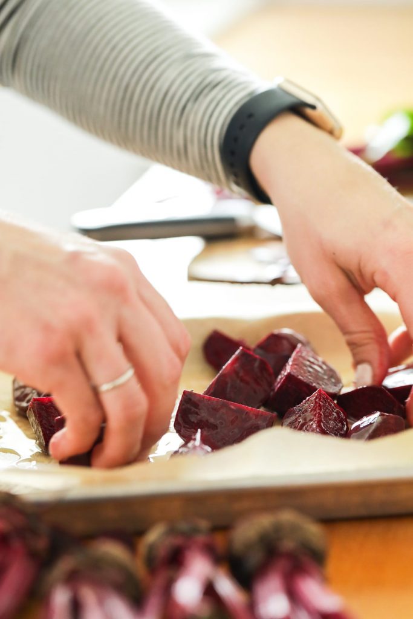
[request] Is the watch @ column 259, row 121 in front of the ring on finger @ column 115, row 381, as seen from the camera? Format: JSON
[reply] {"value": false}
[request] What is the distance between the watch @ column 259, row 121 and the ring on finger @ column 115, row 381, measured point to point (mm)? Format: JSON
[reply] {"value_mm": 233}
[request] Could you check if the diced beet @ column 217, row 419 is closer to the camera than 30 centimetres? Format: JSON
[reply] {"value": false}
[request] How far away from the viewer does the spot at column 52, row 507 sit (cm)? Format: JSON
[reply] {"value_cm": 44.6}
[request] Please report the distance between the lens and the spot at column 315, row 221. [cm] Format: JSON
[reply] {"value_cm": 62.2}
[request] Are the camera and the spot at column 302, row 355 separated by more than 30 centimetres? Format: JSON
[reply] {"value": true}
